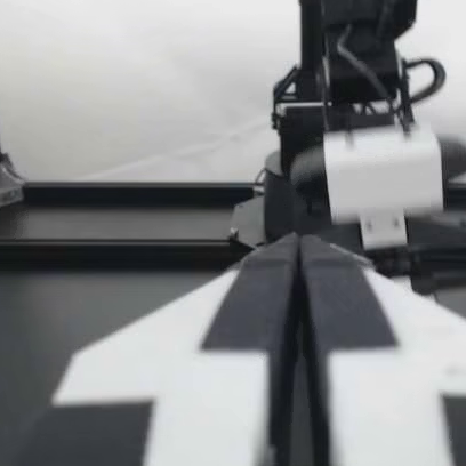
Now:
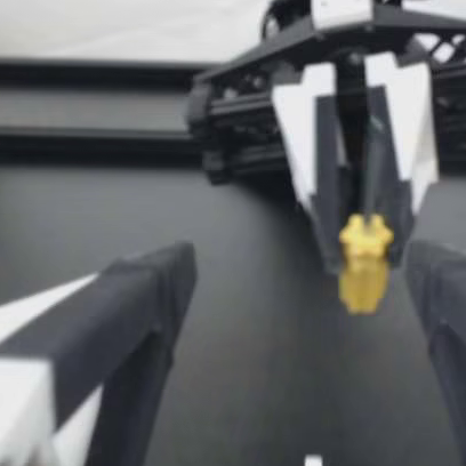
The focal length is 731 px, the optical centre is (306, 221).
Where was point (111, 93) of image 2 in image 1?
[138, 210]
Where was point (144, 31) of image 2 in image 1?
[164, 157]
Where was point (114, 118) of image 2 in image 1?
[142, 231]
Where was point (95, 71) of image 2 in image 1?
[124, 192]
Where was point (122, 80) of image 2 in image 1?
[147, 199]
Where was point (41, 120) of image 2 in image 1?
[80, 234]
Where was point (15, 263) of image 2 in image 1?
[66, 349]
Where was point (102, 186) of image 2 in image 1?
[135, 287]
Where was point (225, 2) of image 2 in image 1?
[234, 132]
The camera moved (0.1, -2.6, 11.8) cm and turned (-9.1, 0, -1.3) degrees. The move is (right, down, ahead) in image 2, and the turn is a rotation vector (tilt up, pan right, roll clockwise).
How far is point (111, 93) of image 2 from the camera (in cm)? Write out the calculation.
In image 1: (138, 210)
Lens distortion: small
With the camera's turn undone = (138, 210) rotated by (9.1, 0, 1.3) degrees = (137, 89)
Disparity in x = 137 - 111 = 26 px
Pixels from centre = 137 - 306 = -169 px
Depth = (focal length × move right - pixels from centre × move ahead) / disparity = (731 × 0.1 - (-169) × 11.8) / 26 = (73.1 - (-1994.2)) / 26 = 2067.3 / 26 = 79.5 cm
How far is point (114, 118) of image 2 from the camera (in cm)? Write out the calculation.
In image 1: (142, 231)
Lens distortion: small
With the camera's turn undone = (142, 231) rotated by (9.1, 0, 1.3) degrees = (141, 110)
Disparity in x = 141 - 114 = 27 px
Pixels from centre = 141 - 306 = -165 px
Depth = (focal length × move right - pixels from centre × move ahead) / disparity = (731 × 0.1 - (-165) × 11.8) / 27 = (73.1 - (-1947)) / 27 = 2020.1 / 27 = 74.8 cm
